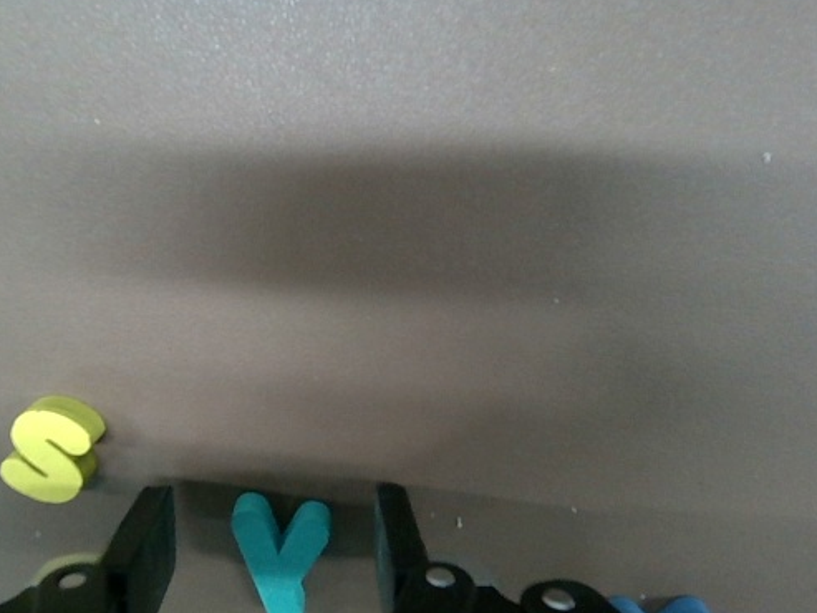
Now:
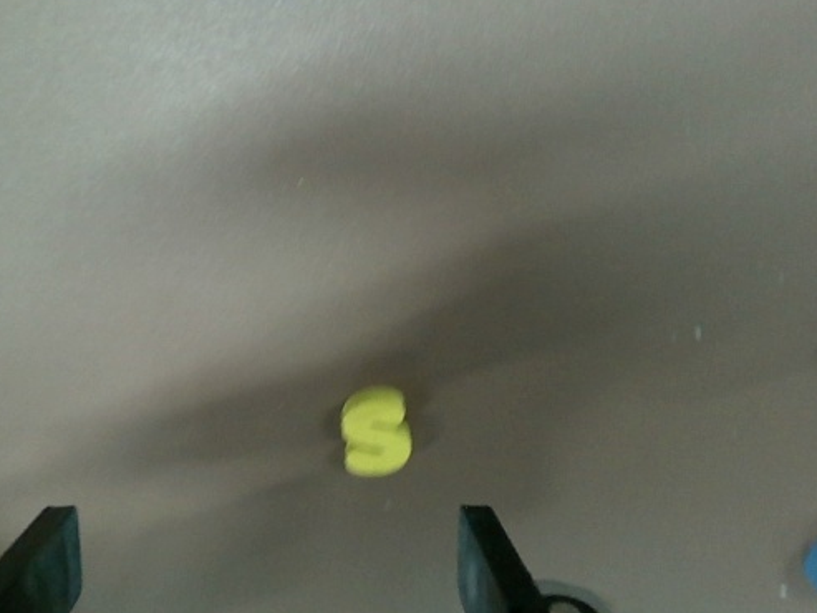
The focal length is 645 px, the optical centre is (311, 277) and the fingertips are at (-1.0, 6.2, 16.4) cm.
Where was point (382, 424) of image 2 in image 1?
[58, 445]
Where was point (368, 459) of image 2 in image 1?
[28, 475]
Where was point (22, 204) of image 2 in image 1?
out of view
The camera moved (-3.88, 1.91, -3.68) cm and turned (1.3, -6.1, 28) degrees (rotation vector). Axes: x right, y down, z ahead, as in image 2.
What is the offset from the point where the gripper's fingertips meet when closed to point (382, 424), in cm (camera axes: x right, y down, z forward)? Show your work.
Match in image 1: (58, 445)
Lens distortion: small
Corrected for the turn = (58, 445) rotated by (-1.3, 6.1, -28) degrees = (238, 537)
Shift in x = 238 - 382 = -144 px
Pixels from centre = 238 - 311 = -73 px
Depth = (focal length × move right - pixels from centre × move ahead) / shift = (645 × (-3.88) - (-73) × (-3.68)) / (-144) = (-2502.6 - 268.64) / (-144) = -2771.24 / (-144) = 19.2 cm
Right of the camera = (x - centre x) × depth / focal length = (382 - 311) × 19.2 / 645 = 2.1 cm
Down from the camera = (y - centre y) × depth / focal length = (424 - 277) × 19.2 / 645 = 4.4 cm
Offset = (right, down, depth) - fingertips = (2.1, 4.4, 19.2) - (-1.0, 6.2, 16.4) = (3.1, -1.8, 2.8) cm
Between the fingers? no
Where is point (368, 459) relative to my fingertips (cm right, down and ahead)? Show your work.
Match in image 1: (28, 475)
Lens distortion: small
Corrected for the turn = (28, 475) rotated by (-1.3, 6.1, -28) degrees = (226, 576)
Shift in x = 226 - 368 = -142 px
Pixels from centre = 226 - 311 = -85 px
Depth = (focal length × move right - pixels from centre × move ahead) / shift = (645 × (-3.88) - (-85) × (-3.68)) / (-142) = (-2502.6 - 312.8) / (-142) = -2815.4 / (-142) = 19.8 cm
Right of the camera = (x - centre x) × depth / focal length = (368 - 311) × 19.8 / 645 = 1.7 cm
Down from the camera = (y - centre y) × depth / focal length = (459 - 277) × 19.8 / 645 = 5.6 cm
Offset = (right, down, depth) - fingertips = (1.7, 5.6, 19.8) - (-1.0, 6.2, 16.4) = (2.7, -0.6, 3.4) cm
Between the fingers? no
